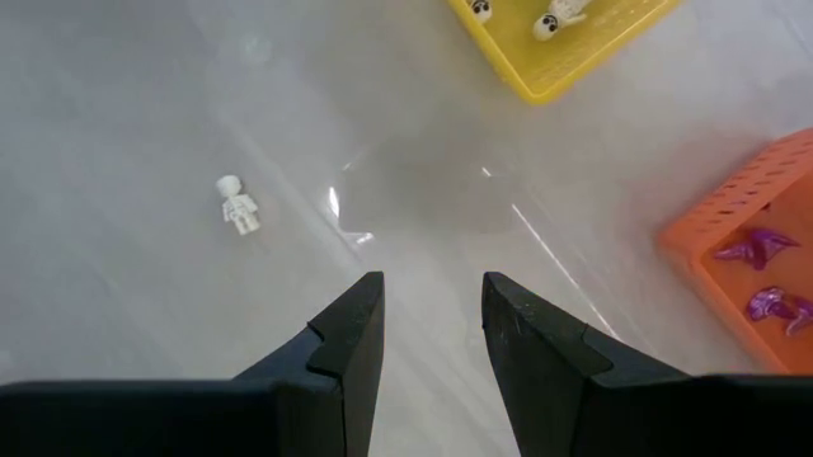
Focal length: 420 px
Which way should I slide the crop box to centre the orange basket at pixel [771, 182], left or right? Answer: right
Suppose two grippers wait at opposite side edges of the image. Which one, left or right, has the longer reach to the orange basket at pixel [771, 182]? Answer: left
